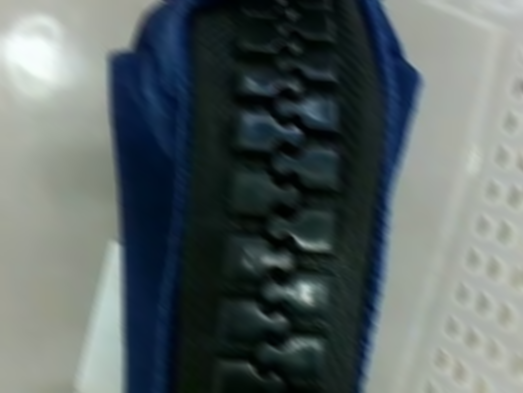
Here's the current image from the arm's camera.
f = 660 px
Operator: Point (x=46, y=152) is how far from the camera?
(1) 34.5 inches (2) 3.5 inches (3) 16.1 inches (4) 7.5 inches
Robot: 4
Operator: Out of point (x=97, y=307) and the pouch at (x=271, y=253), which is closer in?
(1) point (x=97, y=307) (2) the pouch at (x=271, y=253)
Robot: 2
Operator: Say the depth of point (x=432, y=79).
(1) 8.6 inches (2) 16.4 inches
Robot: 1
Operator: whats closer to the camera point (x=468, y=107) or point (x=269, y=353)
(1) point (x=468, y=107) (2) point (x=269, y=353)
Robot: 2
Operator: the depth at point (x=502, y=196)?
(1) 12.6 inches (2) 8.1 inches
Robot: 2
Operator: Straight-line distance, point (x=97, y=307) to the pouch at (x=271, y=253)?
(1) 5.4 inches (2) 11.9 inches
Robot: 1
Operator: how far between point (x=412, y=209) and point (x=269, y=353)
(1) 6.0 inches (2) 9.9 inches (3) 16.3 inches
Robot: 1
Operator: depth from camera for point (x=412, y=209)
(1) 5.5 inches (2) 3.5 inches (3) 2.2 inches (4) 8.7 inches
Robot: 4
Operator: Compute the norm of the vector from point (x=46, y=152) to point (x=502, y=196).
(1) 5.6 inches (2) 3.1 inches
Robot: 1
